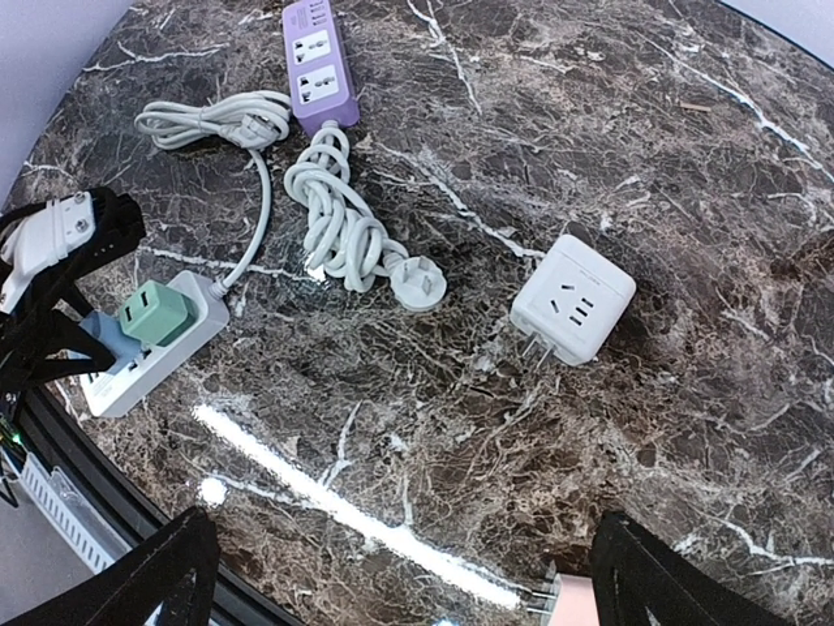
Q: Which should a helper touch first if told to work through the objects from left to right in this photo, the plug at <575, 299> or the purple power strip at <322, 91>?
A: The purple power strip.
Q: Turn the picture upside down. Is the plug now to the left or right of the purple power strip at <322, 91>?
A: Left.
Q: Does the white power strip at <111, 394> come before or after the image centre in a right-to-left scan?
A: After.
Q: If the photo were rotated a quarter turn counterclockwise, would the white power strip at <111, 394> end up nearer the bottom or top?
A: Bottom.
Q: In top-left-origin pixel coordinates, would checking whether the y of the white power strip at <111, 394> exceeds the y of the plug return true?
A: Yes.
